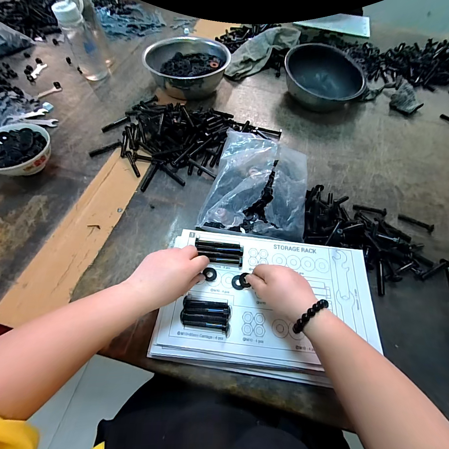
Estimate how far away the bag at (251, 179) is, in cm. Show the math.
Opposite edges: (200, 210), (304, 227)
True span ~ 23.0 cm
Apparent span = sqrt((304 - 200)**2 + (227 - 210)**2) = 105 px
Focal length ~ 220 px
Distance = focal length * true span / apparent span = 220 * 23.0 / 105 = 48.2 cm
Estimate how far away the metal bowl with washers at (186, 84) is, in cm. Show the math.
Opposite edges: (141, 57), (231, 57)
True span ~ 27.0 cm
Apparent span = 231 - 141 = 90 px
Distance = focal length * true span / apparent span = 220 * 27.0 / 90 = 66.0 cm
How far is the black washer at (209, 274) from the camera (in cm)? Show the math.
Opposite edges: (202, 274), (217, 274)
True span ~ 2.4 cm
Apparent span = 217 - 202 = 15 px
Distance = focal length * true span / apparent span = 220 * 2.4 / 15 = 35.2 cm
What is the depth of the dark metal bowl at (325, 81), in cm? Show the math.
Opposite edges: (285, 77), (365, 77)
True span ~ 24.4 cm
Apparent span = 365 - 285 = 80 px
Distance = focal length * true span / apparent span = 220 * 24.4 / 80 = 67.1 cm
